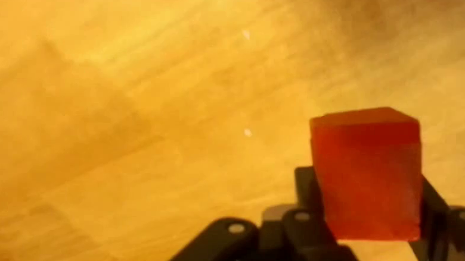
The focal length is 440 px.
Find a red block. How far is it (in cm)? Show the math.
Position in the image: (365, 140)
Edge pixels: (316, 176), (420, 173)
Span in pixels = √((420 - 316)² + (176 - 173)²) = 104 px
Real span ≈ 3.3 cm
Distance from the camera = focal length × real span / span in pixels = 440 × 3.3 / 104 = 14.0 cm
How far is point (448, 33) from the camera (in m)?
0.251
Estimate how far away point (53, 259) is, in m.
0.463
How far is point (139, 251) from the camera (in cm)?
43.1
